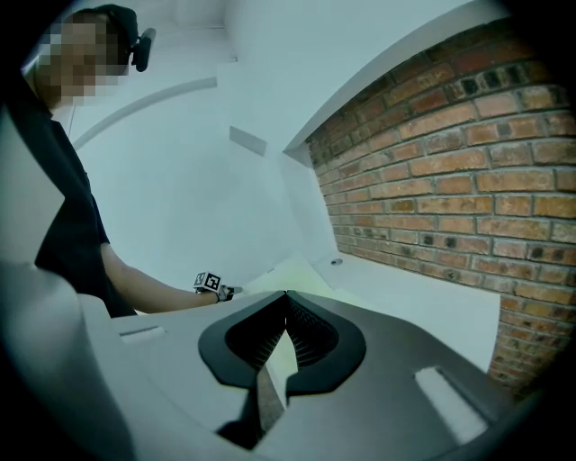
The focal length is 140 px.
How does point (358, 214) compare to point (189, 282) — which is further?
point (189, 282)

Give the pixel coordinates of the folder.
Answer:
(296, 267)

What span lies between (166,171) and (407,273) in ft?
4.177

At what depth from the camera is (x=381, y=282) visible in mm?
465

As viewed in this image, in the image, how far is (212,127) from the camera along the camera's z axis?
65.2 centimetres

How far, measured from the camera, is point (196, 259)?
0.667 meters

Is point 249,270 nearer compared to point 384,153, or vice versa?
point 384,153

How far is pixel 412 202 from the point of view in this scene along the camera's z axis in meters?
0.355

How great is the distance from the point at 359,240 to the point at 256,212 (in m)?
0.583

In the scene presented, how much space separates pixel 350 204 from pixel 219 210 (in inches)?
27.04

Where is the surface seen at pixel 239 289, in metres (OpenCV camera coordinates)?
(-0.205, 0.261, 0.519)

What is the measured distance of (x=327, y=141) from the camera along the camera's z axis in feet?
1.883

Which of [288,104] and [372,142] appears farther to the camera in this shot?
[288,104]

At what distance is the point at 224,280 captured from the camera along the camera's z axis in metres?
0.722

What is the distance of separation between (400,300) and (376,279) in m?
0.145

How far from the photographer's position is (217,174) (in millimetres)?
691

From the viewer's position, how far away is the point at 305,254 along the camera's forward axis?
2.551 feet

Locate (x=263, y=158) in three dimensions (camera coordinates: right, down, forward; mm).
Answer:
(-157, -418, 770)
